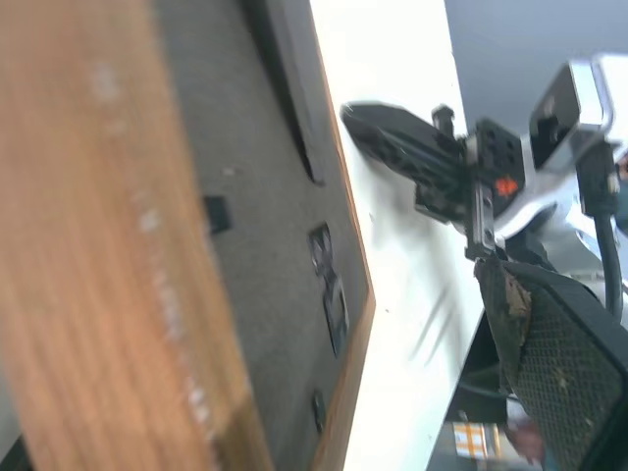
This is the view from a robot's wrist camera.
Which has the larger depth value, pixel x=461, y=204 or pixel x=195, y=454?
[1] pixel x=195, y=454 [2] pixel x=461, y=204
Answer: [2] pixel x=461, y=204
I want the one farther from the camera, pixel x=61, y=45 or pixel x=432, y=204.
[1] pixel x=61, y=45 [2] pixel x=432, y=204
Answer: [2] pixel x=432, y=204
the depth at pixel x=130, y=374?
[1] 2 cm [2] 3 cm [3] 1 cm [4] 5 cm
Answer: [4] 5 cm
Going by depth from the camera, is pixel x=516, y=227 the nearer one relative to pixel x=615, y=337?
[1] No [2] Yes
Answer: [1] No
